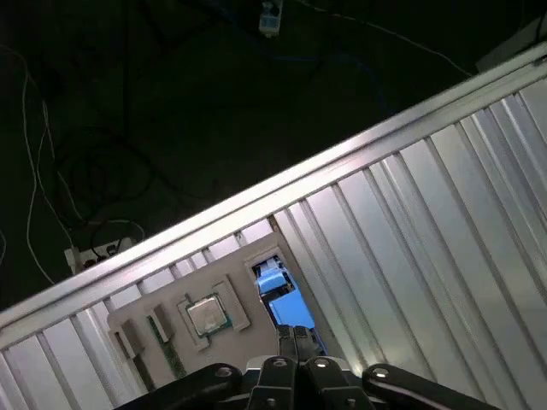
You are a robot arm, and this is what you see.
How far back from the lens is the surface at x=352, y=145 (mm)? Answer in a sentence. Relative to the camera, the surface at x=352, y=145 sits at a depth of 377 mm.
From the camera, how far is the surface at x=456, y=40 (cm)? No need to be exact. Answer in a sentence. Looking through the camera, the surface at x=456, y=40 is about 126 cm away.
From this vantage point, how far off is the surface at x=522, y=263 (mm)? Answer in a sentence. The distance from the camera to the surface at x=522, y=263 is 382 mm.
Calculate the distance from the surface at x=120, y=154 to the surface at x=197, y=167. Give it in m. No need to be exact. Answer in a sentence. The actual distance between the surface at x=120, y=154 and the surface at x=197, y=167 is close to 0.28 m.
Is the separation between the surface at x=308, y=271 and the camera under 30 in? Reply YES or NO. YES
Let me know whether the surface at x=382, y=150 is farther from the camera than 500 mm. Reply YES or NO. NO
